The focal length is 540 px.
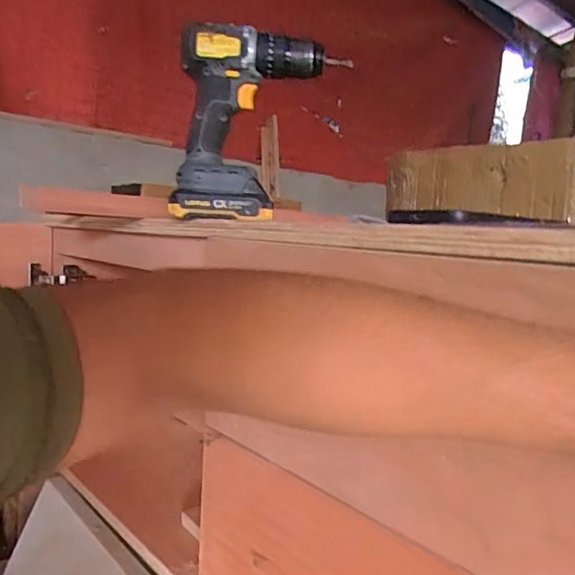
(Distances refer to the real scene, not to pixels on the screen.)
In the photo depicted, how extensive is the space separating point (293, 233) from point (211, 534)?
1.108ft

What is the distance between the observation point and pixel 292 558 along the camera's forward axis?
50.1 cm

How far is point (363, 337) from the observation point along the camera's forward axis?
0.783 feet

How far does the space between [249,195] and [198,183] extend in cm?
5.7

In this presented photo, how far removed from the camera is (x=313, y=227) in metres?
0.461

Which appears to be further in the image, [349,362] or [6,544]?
[6,544]

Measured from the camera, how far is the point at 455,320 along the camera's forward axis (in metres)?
0.247

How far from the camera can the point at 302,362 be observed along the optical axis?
243 millimetres

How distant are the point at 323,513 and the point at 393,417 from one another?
25.9 centimetres

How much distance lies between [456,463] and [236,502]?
0.275 metres

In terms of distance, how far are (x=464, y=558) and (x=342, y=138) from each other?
7.936 ft

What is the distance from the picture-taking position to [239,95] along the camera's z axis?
0.595m

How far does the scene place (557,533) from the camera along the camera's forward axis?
31.8 centimetres

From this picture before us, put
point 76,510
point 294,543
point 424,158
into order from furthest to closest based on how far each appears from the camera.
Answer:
1. point 424,158
2. point 76,510
3. point 294,543

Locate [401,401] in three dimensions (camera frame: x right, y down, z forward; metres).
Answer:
(0.051, 0.051, 0.241)

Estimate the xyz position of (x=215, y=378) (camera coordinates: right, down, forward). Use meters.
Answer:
(-0.034, 0.043, 0.254)

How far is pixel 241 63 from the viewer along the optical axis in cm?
57.5

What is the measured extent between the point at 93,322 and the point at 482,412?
0.584ft

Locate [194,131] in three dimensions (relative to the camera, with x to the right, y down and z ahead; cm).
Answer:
(-11.0, -18.5, 63.8)

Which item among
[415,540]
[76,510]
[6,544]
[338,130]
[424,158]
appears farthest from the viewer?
[338,130]

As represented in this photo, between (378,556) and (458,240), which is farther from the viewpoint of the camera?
(378,556)

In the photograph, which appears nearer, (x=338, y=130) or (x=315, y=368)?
(x=315, y=368)

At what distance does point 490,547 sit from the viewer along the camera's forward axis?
351mm
